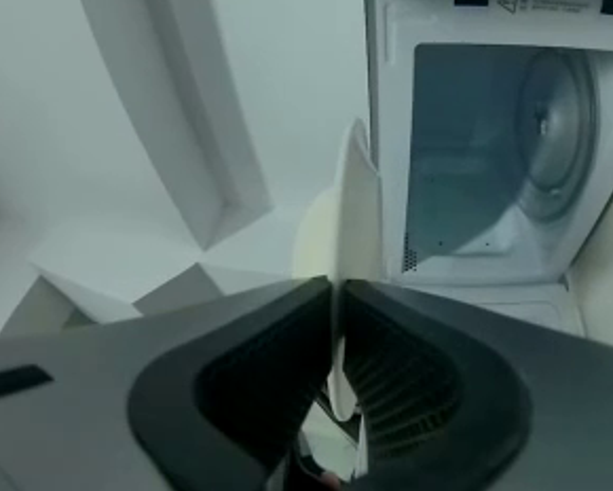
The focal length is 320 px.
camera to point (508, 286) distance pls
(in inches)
About 14.5 inches.
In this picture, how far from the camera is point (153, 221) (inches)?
Looks like 32.5 inches.
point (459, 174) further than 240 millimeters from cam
Yes
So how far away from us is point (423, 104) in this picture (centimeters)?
Estimated at 45.6 centimeters.
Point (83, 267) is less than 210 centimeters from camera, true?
Yes
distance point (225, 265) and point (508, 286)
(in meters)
They're about 0.664 meters apart.
